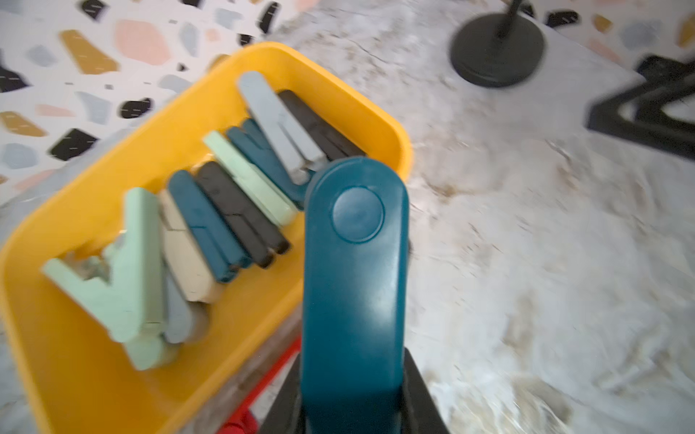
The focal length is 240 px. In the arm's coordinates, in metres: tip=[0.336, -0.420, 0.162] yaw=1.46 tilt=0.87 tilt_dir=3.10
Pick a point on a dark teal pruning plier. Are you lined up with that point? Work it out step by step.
Dark teal pruning plier: at (355, 263)
Spot straight below the gripper: (343, 363)
Error right in the image ≈ 0.007 m
Error up in the image ≈ 0.027 m
Image right, in the arm's axes = (cos(yaw), sin(yaw)) = (cos(1.46), sin(1.46)) = (0.111, 0.994)
Image up, in the arm's axes = (-sin(yaw), cos(yaw)) = (-0.994, 0.111)
Move = error right × image right + error up × image up = 0.007 × (0.111, 0.994) + 0.027 × (-0.994, 0.111) = (-0.026, 0.010) m
Goal = tip + move = (0.336, -0.420) + (-0.026, 0.010) = (0.310, -0.410) m
Distance to move = √((-0.026)² + 0.010²) = 0.028 m
Lined up (within 0.02 m)? 0.028 ≥ 0.02, so no
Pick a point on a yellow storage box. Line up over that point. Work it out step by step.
Yellow storage box: at (345, 93)
Spot straight below the gripper: (343, 363)
Error right in the image ≈ -0.003 m
Error up in the image ≈ 0.217 m
Image right, in the arm's axes = (cos(yaw), sin(yaw)) = (cos(1.46), sin(1.46)) = (0.111, 0.994)
Image up, in the arm's axes = (-sin(yaw), cos(yaw)) = (-0.994, 0.111)
Move = error right × image right + error up × image up = -0.003 × (0.111, 0.994) + 0.217 × (-0.994, 0.111) = (-0.216, 0.021) m
Goal = tip + move = (0.336, -0.420) + (-0.216, 0.021) = (0.120, -0.399) m
Distance to move = √((-0.216)² + 0.021²) = 0.217 m
Lined up already (within 0.02 m)? 0.217 ≥ 0.02, so no
